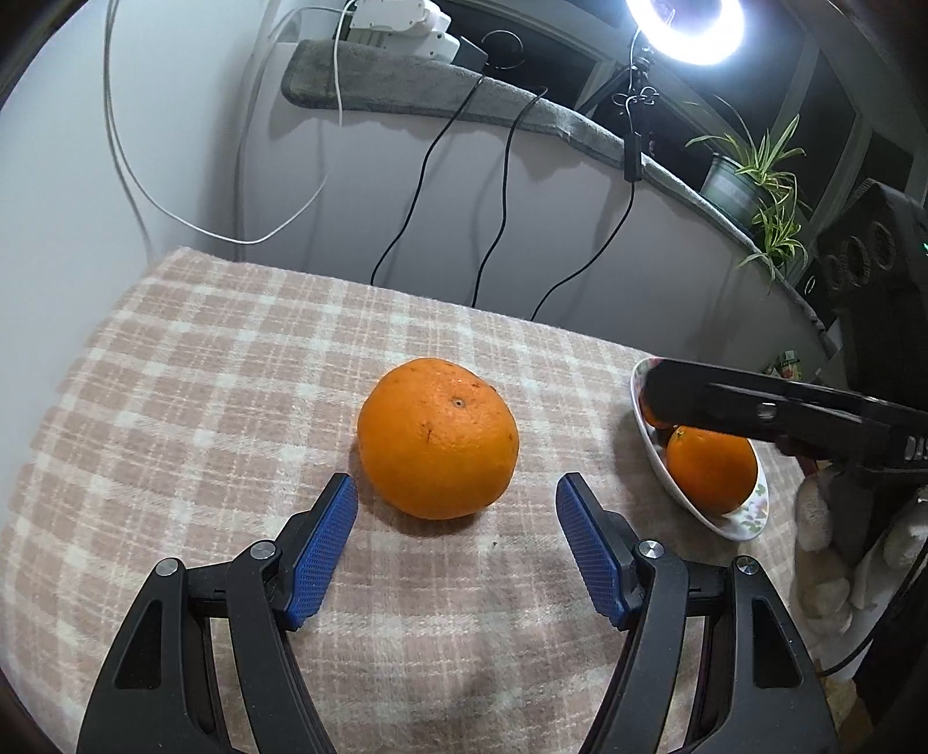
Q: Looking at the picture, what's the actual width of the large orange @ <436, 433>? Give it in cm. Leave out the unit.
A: 6.9
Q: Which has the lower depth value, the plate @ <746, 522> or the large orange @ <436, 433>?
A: large orange
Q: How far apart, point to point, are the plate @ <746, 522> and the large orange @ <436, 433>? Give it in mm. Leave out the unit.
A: 253
